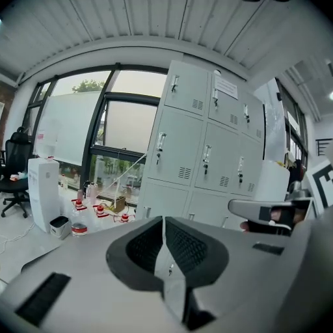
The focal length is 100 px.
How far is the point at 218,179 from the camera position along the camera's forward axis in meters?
0.605

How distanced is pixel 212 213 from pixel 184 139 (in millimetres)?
540

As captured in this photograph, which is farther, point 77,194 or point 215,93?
point 77,194

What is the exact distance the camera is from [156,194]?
1.888 feet

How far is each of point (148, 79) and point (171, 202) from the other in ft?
6.037

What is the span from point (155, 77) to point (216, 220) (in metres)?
2.066

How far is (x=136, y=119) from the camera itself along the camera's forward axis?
133.0 cm

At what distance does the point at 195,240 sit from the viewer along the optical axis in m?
0.061

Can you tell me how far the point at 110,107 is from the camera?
1281mm

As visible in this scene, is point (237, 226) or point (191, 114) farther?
point (237, 226)

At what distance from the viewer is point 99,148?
122.0 centimetres

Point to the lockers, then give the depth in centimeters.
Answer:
[206, 153], 58.5 centimeters

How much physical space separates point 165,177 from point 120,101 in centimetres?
147.8

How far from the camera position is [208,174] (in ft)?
1.955

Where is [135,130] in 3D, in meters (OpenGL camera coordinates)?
(-0.445, 0.514, -1.340)

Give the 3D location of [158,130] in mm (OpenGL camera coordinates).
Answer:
(-47, 211, -552)

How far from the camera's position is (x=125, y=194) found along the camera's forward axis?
4.528 ft

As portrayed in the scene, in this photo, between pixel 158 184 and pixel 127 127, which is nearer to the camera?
pixel 158 184
